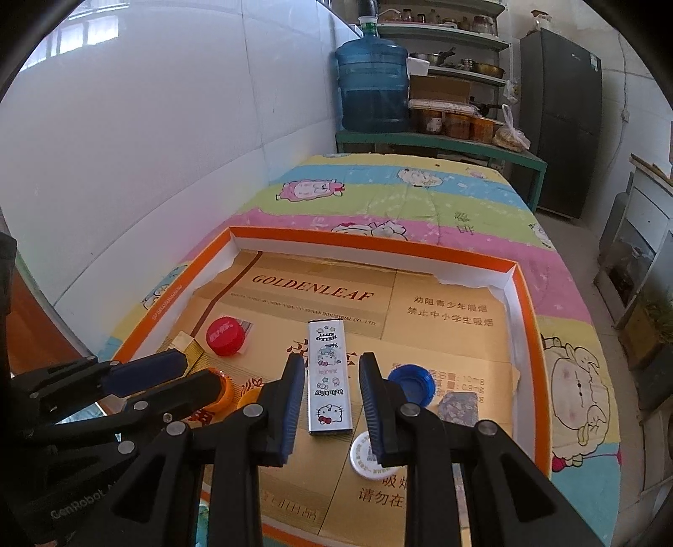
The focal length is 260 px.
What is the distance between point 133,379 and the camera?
4.25 inches

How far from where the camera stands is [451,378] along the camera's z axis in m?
0.15

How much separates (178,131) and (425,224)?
34.9 cm

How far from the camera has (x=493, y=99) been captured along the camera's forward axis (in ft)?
4.23

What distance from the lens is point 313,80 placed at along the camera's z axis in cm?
56.7

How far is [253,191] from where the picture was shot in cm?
44.2

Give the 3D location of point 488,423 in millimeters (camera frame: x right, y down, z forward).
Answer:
(51, 42, 66)

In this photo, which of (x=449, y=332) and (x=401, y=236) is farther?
(x=401, y=236)

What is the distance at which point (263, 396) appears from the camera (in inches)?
3.51

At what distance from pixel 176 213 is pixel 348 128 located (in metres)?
0.82

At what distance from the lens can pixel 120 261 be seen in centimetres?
21.5

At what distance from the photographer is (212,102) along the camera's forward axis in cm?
28.0

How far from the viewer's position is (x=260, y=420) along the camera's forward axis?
74 millimetres

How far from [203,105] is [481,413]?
472 mm

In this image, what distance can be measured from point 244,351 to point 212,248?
0.13 metres

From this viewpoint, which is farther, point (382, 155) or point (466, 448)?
point (382, 155)

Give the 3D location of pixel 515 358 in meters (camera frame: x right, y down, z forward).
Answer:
(0.136, 0.048, 0.154)

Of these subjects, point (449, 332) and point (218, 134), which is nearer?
point (449, 332)

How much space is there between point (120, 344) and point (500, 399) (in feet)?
1.11

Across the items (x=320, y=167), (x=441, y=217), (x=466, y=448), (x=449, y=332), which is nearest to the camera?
(x=466, y=448)

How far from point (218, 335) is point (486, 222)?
0.35m

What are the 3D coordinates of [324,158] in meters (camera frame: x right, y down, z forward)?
(-0.022, -0.338, 0.582)

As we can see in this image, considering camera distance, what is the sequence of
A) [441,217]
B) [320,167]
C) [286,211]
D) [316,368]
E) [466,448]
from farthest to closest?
[320,167]
[286,211]
[441,217]
[316,368]
[466,448]
